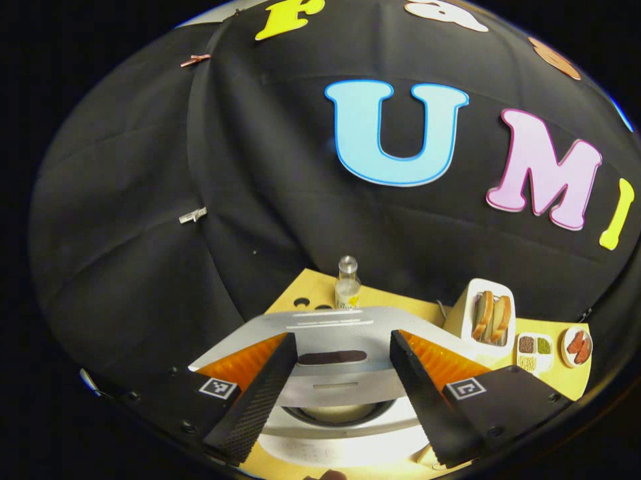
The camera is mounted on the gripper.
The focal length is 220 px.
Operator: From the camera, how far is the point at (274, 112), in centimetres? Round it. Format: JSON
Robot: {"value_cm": 48}
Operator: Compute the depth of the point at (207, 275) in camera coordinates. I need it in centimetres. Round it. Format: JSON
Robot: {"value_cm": 78}
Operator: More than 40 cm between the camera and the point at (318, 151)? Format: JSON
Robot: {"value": true}
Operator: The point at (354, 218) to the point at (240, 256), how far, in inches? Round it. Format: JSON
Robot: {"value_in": 19}
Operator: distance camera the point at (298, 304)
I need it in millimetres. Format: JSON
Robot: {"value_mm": 580}
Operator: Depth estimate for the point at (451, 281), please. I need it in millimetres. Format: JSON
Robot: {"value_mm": 529}
